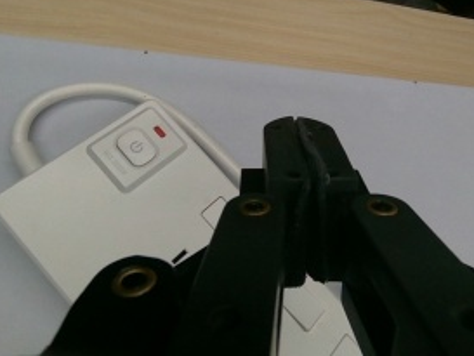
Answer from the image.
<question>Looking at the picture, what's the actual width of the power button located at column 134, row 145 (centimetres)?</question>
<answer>1.8 centimetres</answer>
